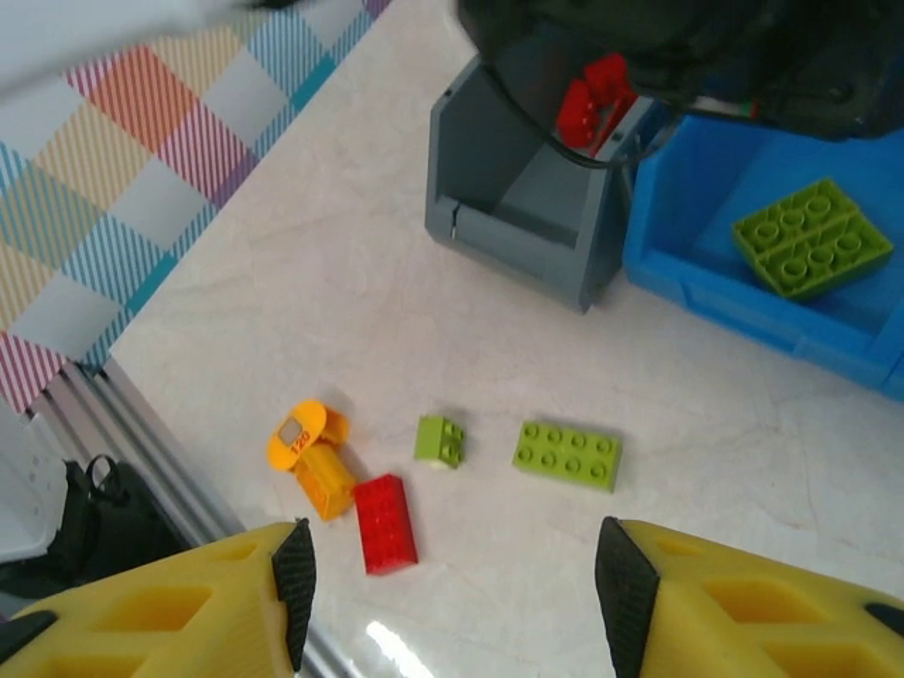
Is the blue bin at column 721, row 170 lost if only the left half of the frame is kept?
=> yes
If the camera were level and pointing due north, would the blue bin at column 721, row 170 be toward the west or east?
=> east
